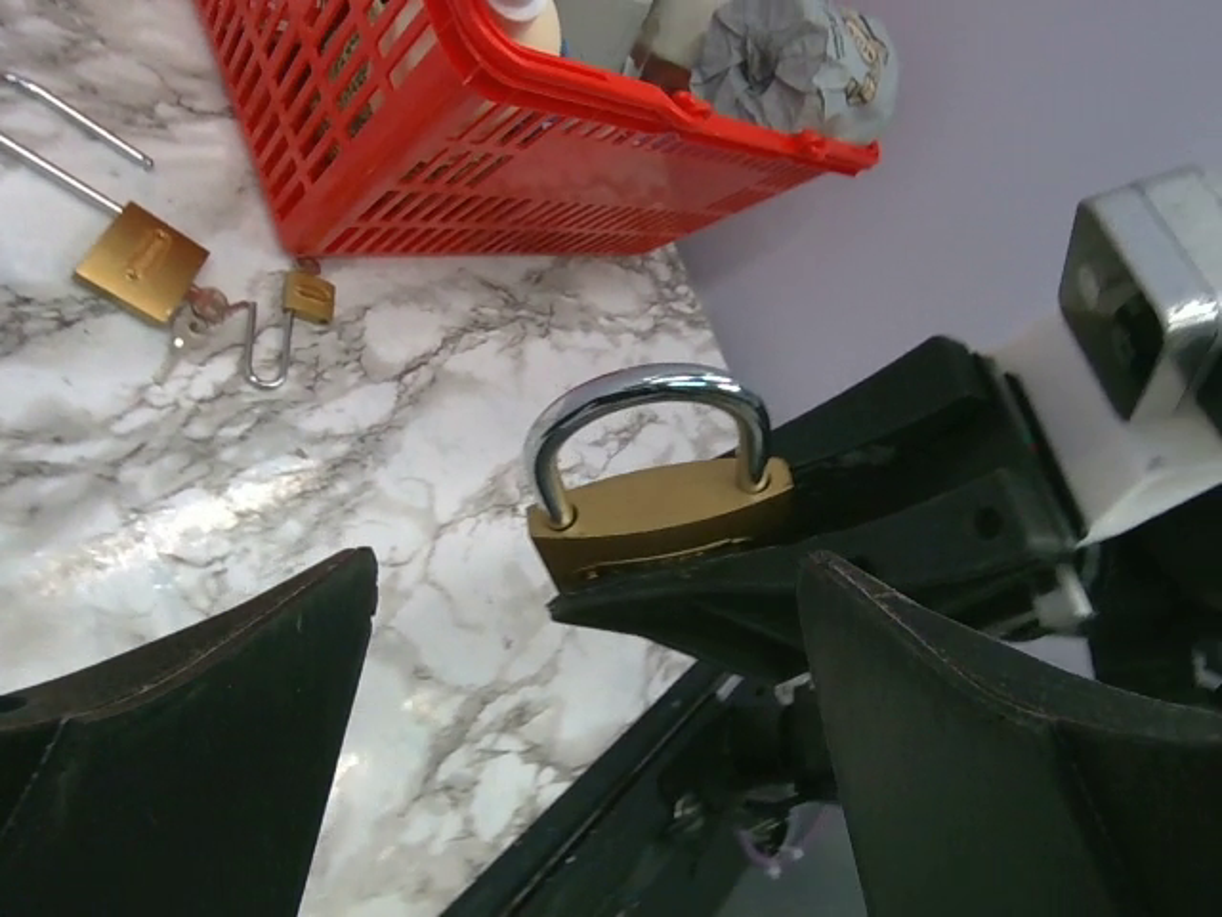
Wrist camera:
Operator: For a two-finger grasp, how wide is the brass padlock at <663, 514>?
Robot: Looks like 56 millimeters.
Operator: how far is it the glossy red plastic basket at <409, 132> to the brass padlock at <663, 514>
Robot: 256 millimeters or so.
